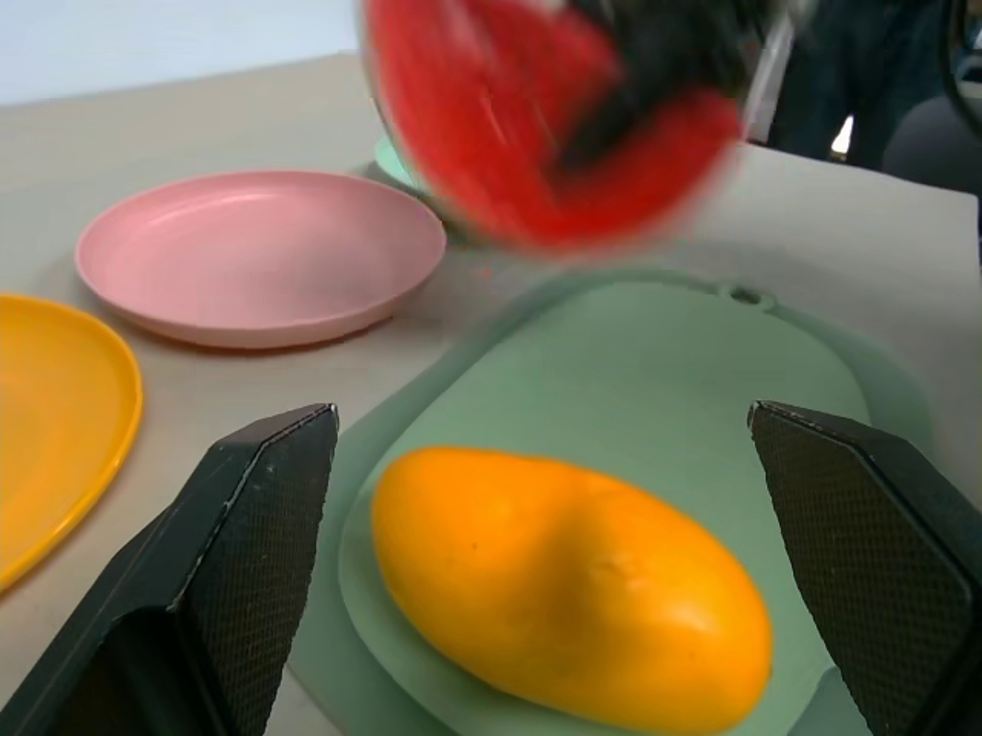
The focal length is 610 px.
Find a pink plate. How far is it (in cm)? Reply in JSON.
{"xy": [260, 253], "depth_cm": 35.0}
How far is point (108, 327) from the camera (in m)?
0.259
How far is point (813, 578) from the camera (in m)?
0.082
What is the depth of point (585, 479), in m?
0.162
